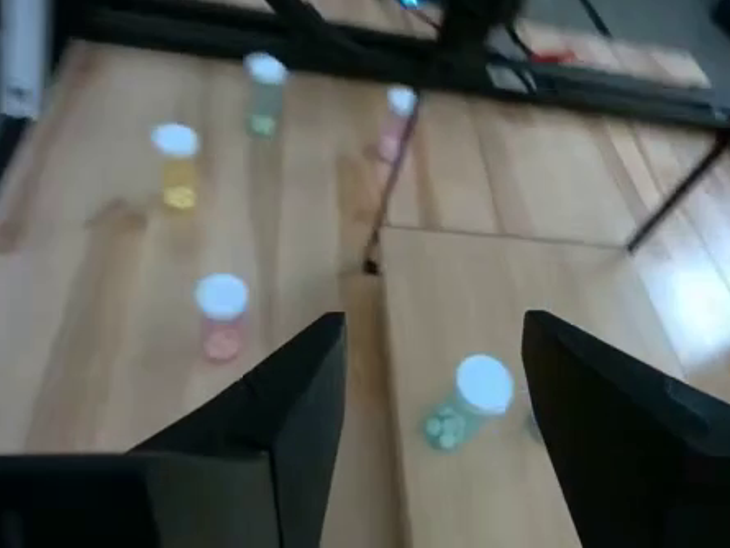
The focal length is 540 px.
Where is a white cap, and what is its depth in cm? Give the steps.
Location: (483, 374)
Edges: (484, 355), (484, 414)
Size in the image = 414 − 355 = 59 px
Real size ≈ 2.6 cm
Distance = focal length × real size ÷ size in the image = 540 × 2.6 ÷ 59 = 23.8 cm
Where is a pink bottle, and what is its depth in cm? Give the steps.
Location: (220, 292)
Edges: (202, 318), (243, 318)
Size in the image = 243 − 202 = 41 px
Real size ≈ 2.2 cm
Distance = focal length × real size ÷ size in the image = 540 × 2.2 ÷ 41 = 29.0 cm
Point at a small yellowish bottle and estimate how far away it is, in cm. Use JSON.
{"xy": [176, 140], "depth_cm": 34.5}
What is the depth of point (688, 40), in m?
2.949
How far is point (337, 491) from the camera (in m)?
0.289
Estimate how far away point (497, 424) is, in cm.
28.9
